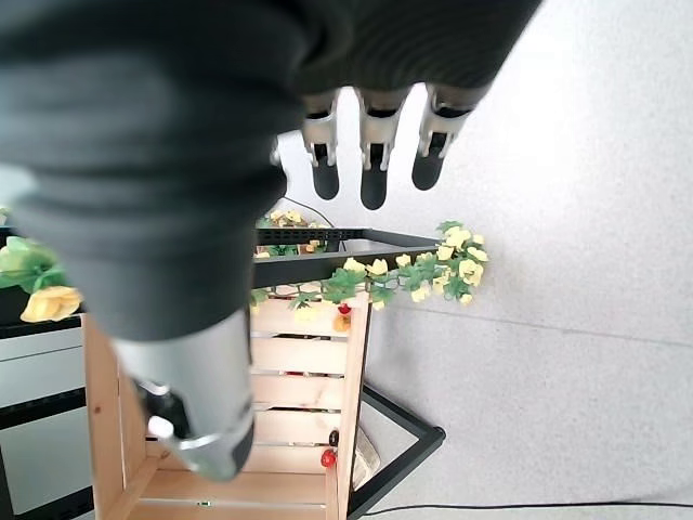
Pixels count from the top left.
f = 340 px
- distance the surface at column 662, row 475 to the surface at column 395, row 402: 58 centimetres.
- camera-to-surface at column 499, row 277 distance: 79 centimetres.
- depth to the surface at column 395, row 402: 102 centimetres.
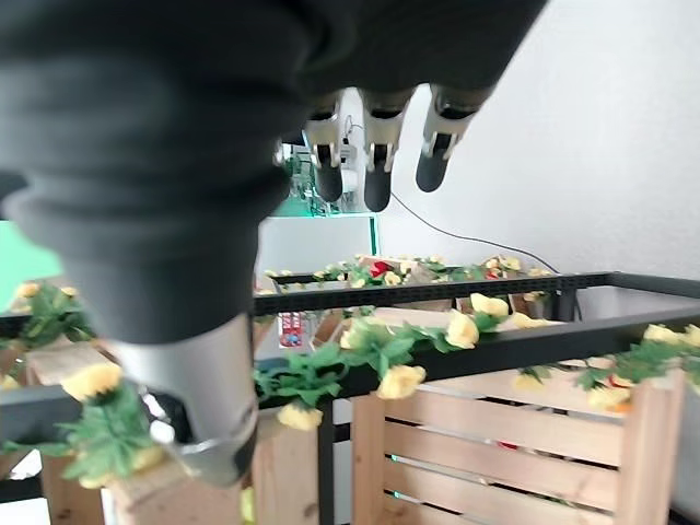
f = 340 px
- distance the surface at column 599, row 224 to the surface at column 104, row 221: 113 centimetres.
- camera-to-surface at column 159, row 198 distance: 5 centimetres.
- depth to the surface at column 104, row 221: 5 centimetres.
